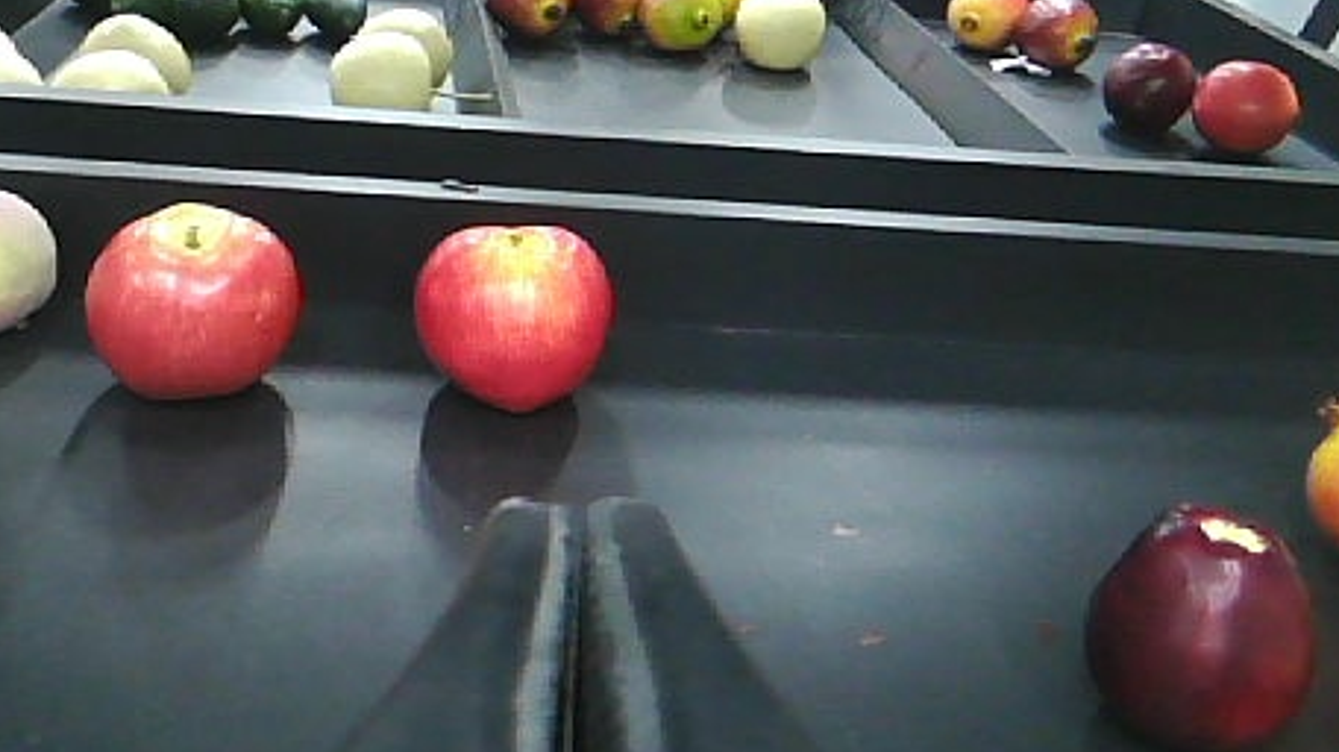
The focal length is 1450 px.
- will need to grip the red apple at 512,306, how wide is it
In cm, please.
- I'd say 9.7 cm.
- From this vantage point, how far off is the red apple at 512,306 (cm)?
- Approximately 70.0 cm.
